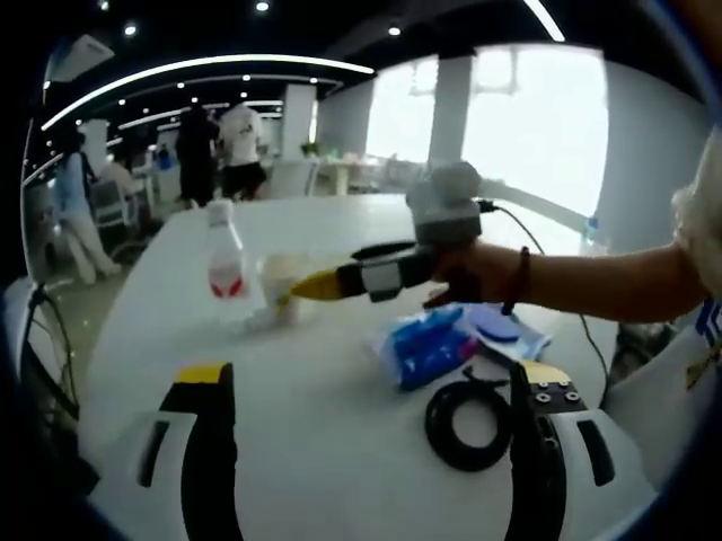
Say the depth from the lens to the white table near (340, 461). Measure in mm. 158 millimetres
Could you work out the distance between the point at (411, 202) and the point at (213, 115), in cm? 308.4 centimetres
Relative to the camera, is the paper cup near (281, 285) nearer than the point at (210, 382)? No
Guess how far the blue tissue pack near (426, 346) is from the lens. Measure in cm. 28.2 centimetres
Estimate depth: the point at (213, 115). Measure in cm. 196.4 centimetres
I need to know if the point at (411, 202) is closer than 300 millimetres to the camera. Yes
